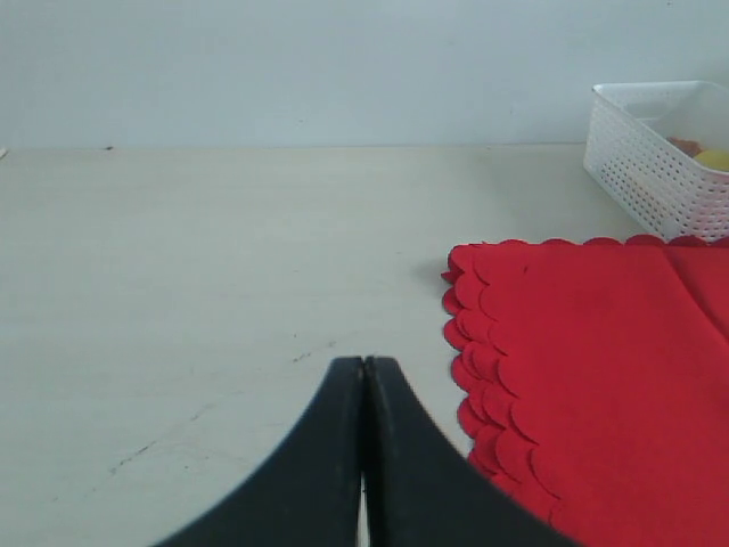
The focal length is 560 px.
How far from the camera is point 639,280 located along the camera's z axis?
443mm

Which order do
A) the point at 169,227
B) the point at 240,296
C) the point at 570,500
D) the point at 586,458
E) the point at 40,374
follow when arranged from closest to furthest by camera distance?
the point at 570,500, the point at 586,458, the point at 40,374, the point at 240,296, the point at 169,227

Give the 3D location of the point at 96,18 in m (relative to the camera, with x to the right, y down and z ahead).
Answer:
(-0.275, -0.237, 0.585)

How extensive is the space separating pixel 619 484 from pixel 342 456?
283 millimetres

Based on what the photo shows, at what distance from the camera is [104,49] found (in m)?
0.603

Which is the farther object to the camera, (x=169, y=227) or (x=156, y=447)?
(x=169, y=227)

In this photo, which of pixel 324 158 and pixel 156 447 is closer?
pixel 156 447

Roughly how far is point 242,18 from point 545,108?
1.192 ft

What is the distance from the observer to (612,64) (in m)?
0.652

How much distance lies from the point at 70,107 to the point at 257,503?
681 millimetres

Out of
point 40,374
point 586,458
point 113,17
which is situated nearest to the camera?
point 586,458

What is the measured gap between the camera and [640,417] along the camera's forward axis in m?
0.342

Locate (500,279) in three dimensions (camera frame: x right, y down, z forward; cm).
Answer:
(11.0, 2.5, 44.7)

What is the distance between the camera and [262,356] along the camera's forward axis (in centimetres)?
39.4

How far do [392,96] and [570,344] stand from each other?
375mm

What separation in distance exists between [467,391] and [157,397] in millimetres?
200

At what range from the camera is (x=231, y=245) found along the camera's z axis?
1.665ft

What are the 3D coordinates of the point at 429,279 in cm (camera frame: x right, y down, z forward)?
(5.6, 2.6, 46.8)

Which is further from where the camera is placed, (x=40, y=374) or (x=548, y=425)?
(x=40, y=374)

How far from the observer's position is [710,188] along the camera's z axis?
451 millimetres

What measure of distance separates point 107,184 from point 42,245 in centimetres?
11.6

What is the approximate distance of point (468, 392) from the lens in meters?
0.366

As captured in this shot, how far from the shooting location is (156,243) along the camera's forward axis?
1.666 ft
